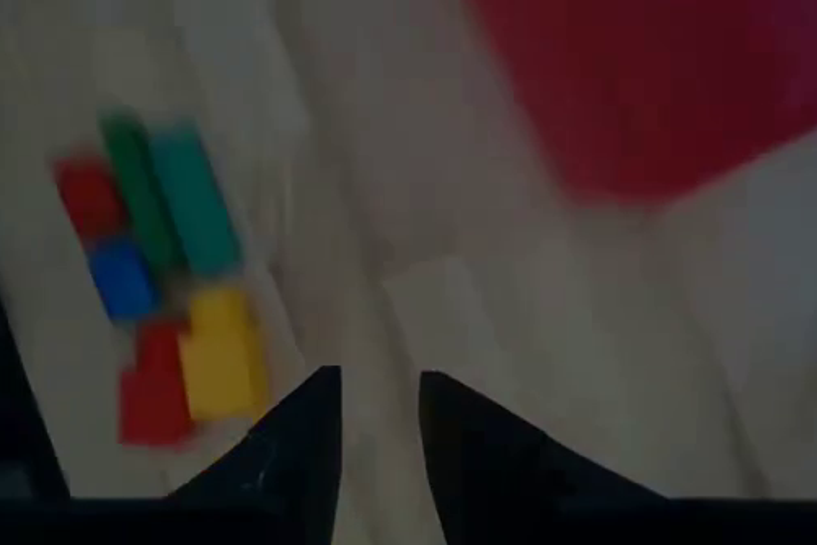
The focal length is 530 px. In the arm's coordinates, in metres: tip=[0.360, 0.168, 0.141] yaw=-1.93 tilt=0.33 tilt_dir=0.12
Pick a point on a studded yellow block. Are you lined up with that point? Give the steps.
Studded yellow block: at (220, 350)
Spot straight below the gripper: (408, 313)
Error right in the image ≈ -0.083 m
Error up in the image ≈ -0.015 m
Image right, in the arm's axes = (cos(yaw), sin(yaw)) = (cos(-1.93), sin(-1.93)) = (-0.352, -0.936)
Image up, in the arm's axes = (-sin(yaw), cos(yaw)) = (0.936, -0.352)
Move = error right × image right + error up × image up = -0.083 × (-0.352, -0.936) + (-0.015) × (0.936, -0.352) = (0.015, 0.083) m
New position = tip + move = (0.360, 0.168) + (0.015, 0.083) = (0.375, 0.251) m
Length of the move = √(0.015² + 0.083²) = 0.084 m
Lined up (within 0.02 m)? 0.084 ≥ 0.02, so no
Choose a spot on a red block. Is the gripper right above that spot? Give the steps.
Red block: at (87, 185)
Spot straight below the gripper: (408, 313)
Error right in the image ≈ -0.146 m
Error up in the image ≈ 0.061 m
Image right, in the arm's axes = (cos(yaw), sin(yaw)) = (cos(-1.93), sin(-1.93)) = (-0.352, -0.936)
Image up, in the arm's axes = (-sin(yaw), cos(yaw)) = (0.936, -0.352)
Move = error right × image right + error up × image up = -0.146 × (-0.352, -0.936) + 0.061 × (0.936, -0.352) = (0.108, 0.115) m
New position = tip + move = (0.360, 0.168) + (0.108, 0.115) = (0.468, 0.283) m
Length of the move = √(0.108² + 0.115²) = 0.158 m
Lined up (within 0.02 m)? 0.158 ≥ 0.02, so no
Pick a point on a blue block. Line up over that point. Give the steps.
Blue block: at (129, 294)
Spot straight below the gripper: (408, 313)
Error right in the image ≈ -0.128 m
Error up in the image ≈ 0.010 m
Image right, in the arm's axes = (cos(yaw), sin(yaw)) = (cos(-1.93), sin(-1.93)) = (-0.352, -0.936)
Image up, in the arm's axes = (-sin(yaw), cos(yaw)) = (0.936, -0.352)
Move = error right × image right + error up × image up = -0.128 × (-0.352, -0.936) + 0.010 × (0.936, -0.352) = (0.054, 0.116) m
New position = tip + move = (0.360, 0.168) + (0.054, 0.116) = (0.414, 0.284) m
Length of the move = √(0.054² + 0.116²) = 0.128 m
Already lined up (within 0.02 m)? 0.128 ≥ 0.02, so no
